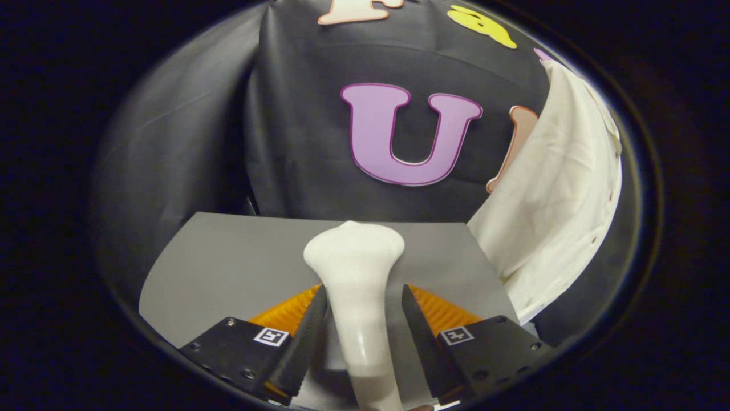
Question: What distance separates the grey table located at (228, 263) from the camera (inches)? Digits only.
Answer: 6.6

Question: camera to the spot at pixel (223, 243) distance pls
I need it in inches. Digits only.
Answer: 7.6

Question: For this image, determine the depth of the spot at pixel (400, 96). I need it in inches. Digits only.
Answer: 12.9

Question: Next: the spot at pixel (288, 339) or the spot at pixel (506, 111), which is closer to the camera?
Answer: spot at pixel (288, 339)

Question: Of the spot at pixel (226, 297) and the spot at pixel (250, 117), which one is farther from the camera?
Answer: spot at pixel (250, 117)

